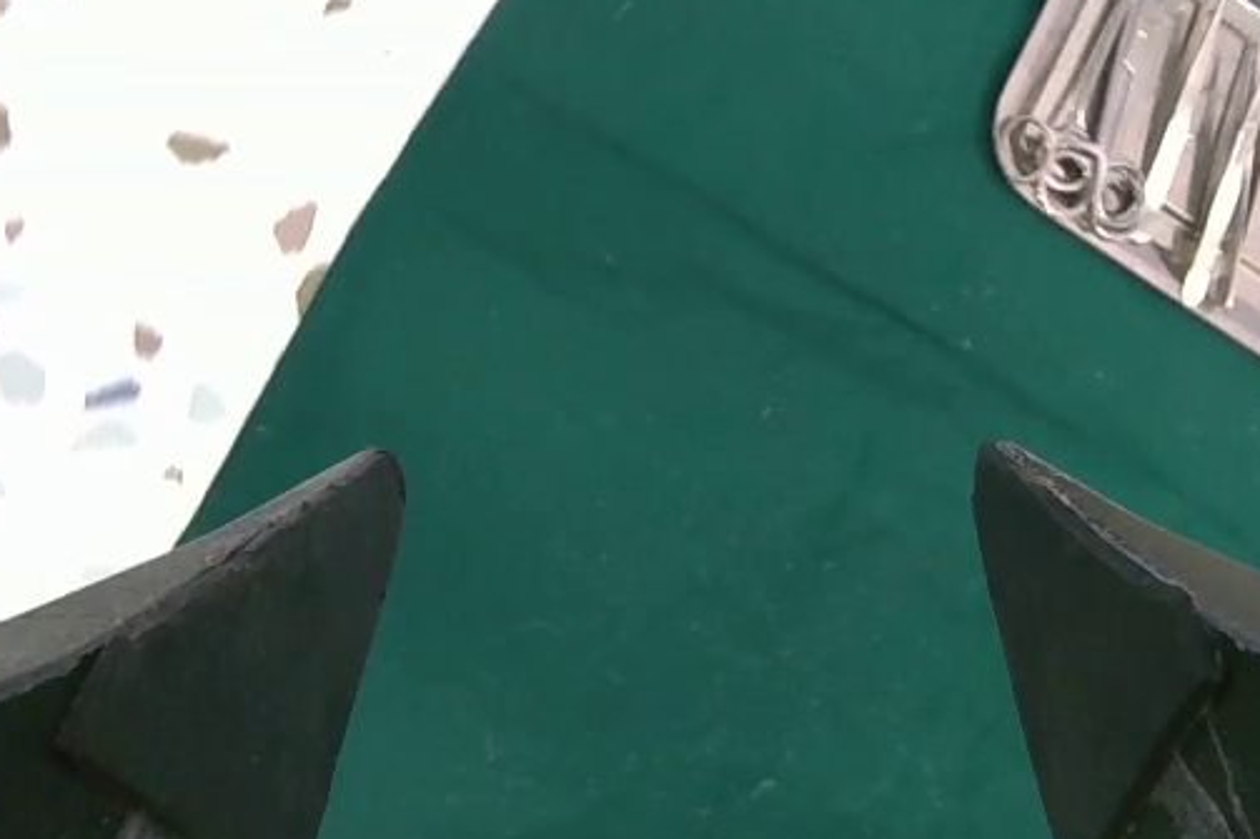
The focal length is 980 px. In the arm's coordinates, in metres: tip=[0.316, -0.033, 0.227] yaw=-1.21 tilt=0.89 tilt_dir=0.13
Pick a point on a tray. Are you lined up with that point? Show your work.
Tray: at (1228, 128)
Going straight down, the gripper lands at: (546, 374)
Offset right in the picture ~ 0.301 m
Offset up in the picture ~ 0.108 m
Picture right, in the arm's axes = (cos(yaw), sin(yaw)) = (cos(-1.21), sin(-1.21)) = (0.353, -0.936)
Picture up, in the arm's axes = (-sin(yaw), cos(yaw)) = (0.936, 0.353)
Move = offset right * picture right + offset up * picture up = 0.301 * (0.353, -0.936) + 0.108 * (0.936, 0.353) = (0.207, -0.244) m
Target = tip + move = (0.316, -0.033) + (0.207, -0.244) = (0.523, -0.277) m
Length of the move = sqrt(0.207**2 + (-0.244)**2) = 0.320 m
Lined up (within 0.02 m)? 0.320 >= 0.02, so no
